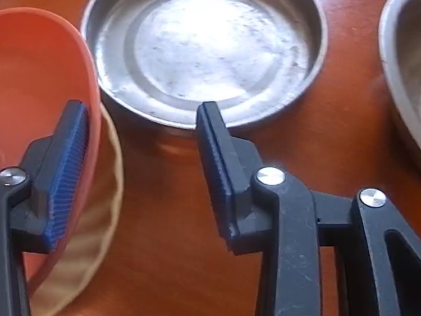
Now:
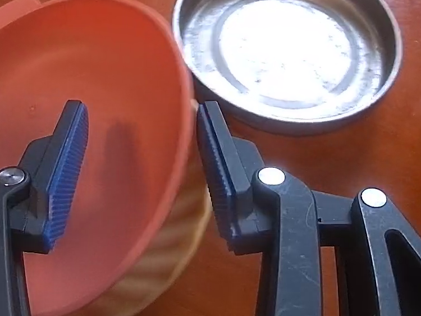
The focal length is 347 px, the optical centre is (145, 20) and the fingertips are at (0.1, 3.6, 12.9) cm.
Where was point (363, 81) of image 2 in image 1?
[286, 77]
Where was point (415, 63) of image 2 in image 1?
[351, 52]
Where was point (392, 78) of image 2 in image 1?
[315, 73]
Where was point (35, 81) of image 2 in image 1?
out of view
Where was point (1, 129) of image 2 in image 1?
out of view
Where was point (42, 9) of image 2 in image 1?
out of view
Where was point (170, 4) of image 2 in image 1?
[82, 10]
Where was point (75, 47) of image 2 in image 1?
[5, 61]
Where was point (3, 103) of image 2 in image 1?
out of view
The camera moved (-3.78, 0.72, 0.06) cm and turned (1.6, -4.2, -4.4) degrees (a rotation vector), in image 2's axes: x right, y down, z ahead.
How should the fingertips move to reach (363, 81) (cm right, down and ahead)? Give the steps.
Match in image 1: (286, 77)
Lens distortion: too large to triangulate
Depth ≈ 16.9 cm
Right of the camera ≈ 12.5 cm
Down from the camera ≈ 3.5 cm
From the fingertips = (right, down, depth) - fingertips = (12.5, 3.5, 16.9) - (0.1, 3.6, 12.9) = (12.4, -0.1, 4.0) cm
Would the fingertips close on that exact spot? no
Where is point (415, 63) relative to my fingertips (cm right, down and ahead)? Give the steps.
Match in image 1: (351, 52)
Lens distortion: too large to triangulate
Depth ≈ 17.3 cm
Right of the camera ≈ 17.4 cm
Down from the camera ≈ 2.7 cm
From the fingertips = (right, down, depth) - fingertips = (17.4, 2.7, 17.3) - (0.1, 3.6, 12.9) = (17.3, -0.9, 4.4) cm
Would the fingertips close on that exact spot? no
